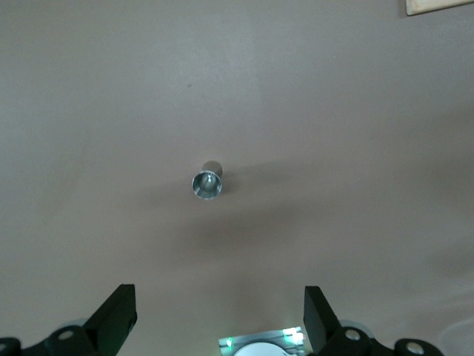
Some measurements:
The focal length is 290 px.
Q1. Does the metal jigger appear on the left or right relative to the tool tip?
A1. Left.

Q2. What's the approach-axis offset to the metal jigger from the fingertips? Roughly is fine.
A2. Around 16in.

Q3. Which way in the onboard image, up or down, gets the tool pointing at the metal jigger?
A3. Up.

